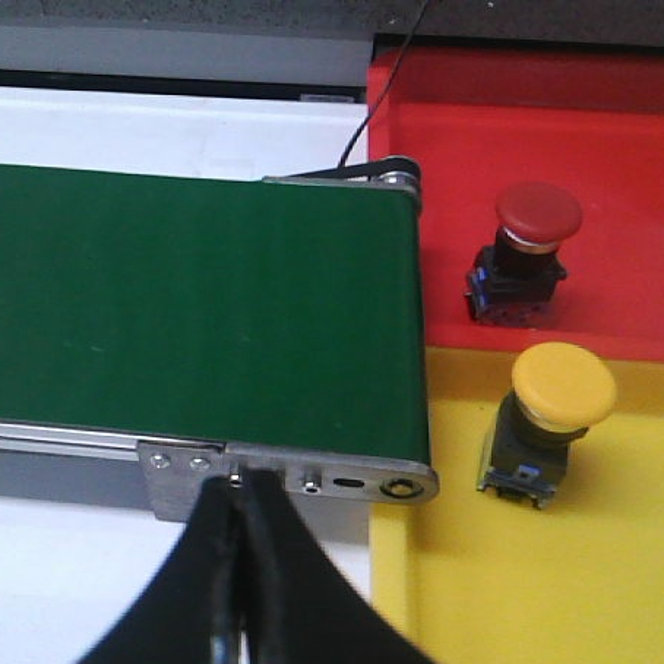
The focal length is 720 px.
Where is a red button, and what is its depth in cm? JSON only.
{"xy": [538, 212], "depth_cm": 33.2}
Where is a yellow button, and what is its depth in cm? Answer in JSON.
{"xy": [562, 380], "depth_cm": 27.7}
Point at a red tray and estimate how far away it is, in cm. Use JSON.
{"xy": [607, 127], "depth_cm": 48.7}
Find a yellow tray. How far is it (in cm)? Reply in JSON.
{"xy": [575, 600], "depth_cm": 30.2}
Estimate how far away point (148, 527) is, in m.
0.33
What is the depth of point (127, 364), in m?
0.30
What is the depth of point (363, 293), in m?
0.32
